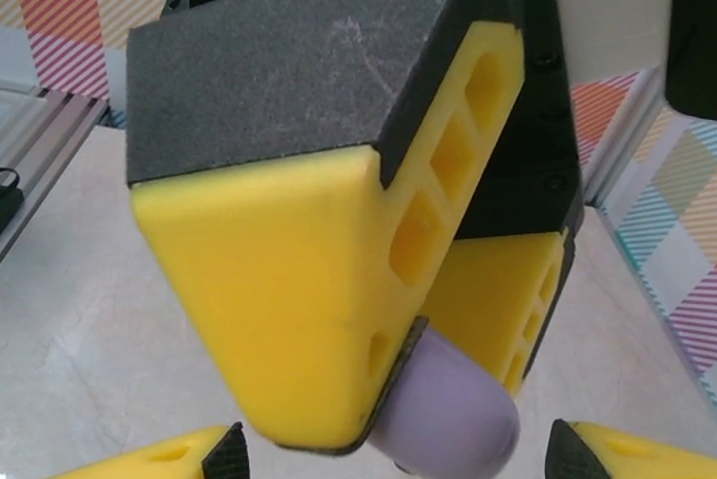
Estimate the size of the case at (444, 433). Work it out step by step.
Actual size ≈ 1.9 cm
Edge pixels: (421, 475), (481, 366)
Size in pixels = √((481 − 421)² + (475 − 366)²) = 124 px
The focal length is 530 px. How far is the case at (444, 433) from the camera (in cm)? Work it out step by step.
Distance from the camera = focal length × actual size / size in pixels = 530 × 1.9 / 124 = 8.1 cm
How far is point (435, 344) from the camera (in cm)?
8.0
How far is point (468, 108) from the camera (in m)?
0.068
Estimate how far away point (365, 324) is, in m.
0.062
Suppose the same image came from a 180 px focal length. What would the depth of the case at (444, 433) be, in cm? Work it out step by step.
Distance from the camera = focal length × actual size / size in pixels = 180 × 1.9 / 124 = 2.8 cm
